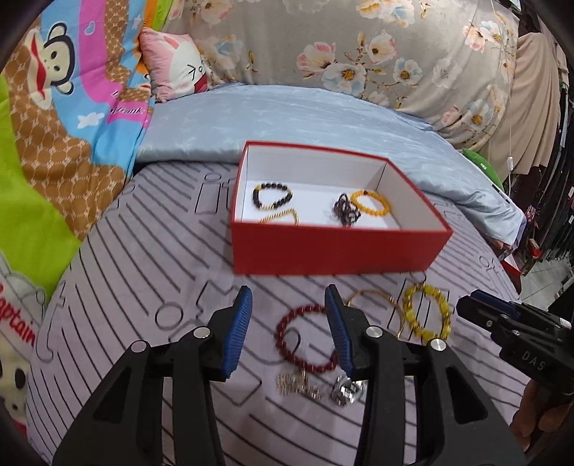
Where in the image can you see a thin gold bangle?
(372, 291)

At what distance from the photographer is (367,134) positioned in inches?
21.13

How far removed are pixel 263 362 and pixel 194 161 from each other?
0.343 meters

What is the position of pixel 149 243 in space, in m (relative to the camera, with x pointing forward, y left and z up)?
(0.210, 0.153, -0.011)

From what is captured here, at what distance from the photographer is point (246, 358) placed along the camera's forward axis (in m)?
0.145

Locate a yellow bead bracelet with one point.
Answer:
[407, 312]

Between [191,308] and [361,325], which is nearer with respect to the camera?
[361,325]

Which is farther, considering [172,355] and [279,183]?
[279,183]

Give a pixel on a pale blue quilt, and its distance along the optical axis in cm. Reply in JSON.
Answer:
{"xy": [287, 118], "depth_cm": 51.3}

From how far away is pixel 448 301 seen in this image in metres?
0.202

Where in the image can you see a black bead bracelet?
(272, 188)

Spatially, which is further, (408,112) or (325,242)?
(408,112)

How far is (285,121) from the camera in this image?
495mm

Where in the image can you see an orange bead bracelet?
(371, 212)

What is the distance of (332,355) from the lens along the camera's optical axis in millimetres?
154

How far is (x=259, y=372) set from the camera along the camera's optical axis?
13.9 cm

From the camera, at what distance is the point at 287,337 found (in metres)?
0.164

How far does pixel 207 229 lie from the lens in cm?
24.0

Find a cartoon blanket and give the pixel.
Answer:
(54,125)

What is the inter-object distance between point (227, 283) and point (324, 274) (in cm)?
9.2

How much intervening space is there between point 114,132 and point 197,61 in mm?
654

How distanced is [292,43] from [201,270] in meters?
1.066

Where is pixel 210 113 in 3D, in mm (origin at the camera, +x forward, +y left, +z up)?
(490, 199, 312)
